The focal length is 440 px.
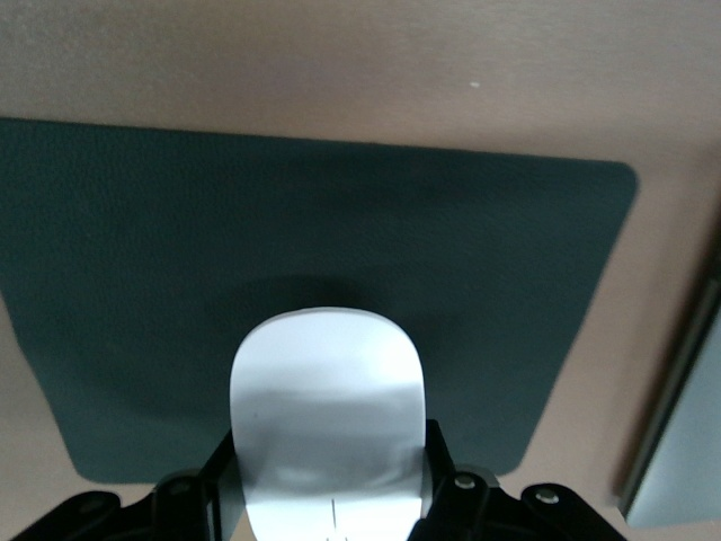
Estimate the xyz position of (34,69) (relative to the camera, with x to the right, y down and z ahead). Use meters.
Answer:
(-0.087, -0.054, 0.115)

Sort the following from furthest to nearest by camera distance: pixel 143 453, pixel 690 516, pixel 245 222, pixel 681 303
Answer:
pixel 690 516 > pixel 143 453 > pixel 681 303 > pixel 245 222

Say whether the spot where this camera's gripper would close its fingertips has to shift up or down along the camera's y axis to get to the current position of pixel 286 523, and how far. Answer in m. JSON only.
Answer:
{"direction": "down", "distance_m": 0.023}

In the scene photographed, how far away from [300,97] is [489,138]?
58mm

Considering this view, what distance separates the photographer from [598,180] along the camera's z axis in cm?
14.4

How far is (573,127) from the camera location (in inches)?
5.29

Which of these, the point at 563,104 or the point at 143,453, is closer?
the point at 563,104

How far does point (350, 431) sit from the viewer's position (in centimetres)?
13.9

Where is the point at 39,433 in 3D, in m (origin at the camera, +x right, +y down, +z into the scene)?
(-0.137, 0.067, 0.183)

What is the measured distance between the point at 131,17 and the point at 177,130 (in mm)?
29

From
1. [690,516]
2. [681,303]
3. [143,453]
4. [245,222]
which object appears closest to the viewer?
[245,222]

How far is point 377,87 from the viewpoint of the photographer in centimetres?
12.4

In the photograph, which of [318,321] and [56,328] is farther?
[56,328]

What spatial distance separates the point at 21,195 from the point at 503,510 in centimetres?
16.3

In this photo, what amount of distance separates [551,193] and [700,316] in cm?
8.6

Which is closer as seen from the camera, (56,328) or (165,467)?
(56,328)

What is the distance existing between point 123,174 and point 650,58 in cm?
15.9

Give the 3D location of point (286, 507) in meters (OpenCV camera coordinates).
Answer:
(-0.026, 0.079, 0.147)

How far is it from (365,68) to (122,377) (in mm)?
146

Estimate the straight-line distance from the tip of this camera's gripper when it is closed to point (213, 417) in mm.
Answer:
59

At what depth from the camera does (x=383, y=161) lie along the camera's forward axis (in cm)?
13.5

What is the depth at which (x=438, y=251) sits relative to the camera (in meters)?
0.153

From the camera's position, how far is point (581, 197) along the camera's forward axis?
147mm

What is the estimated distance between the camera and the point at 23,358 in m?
0.163

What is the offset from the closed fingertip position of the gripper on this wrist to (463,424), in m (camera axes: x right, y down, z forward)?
(0.057, 0.007, 0.038)

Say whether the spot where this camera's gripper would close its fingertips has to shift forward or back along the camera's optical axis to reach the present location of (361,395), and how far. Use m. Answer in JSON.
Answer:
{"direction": "back", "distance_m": 0.029}

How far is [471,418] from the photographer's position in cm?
20.0
